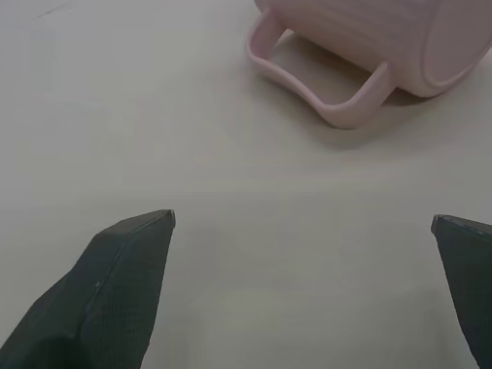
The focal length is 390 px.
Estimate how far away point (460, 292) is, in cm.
8.7
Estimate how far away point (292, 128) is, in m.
0.172
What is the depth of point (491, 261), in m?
0.075
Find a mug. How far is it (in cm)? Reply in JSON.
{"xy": [419, 26], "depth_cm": 12.6}
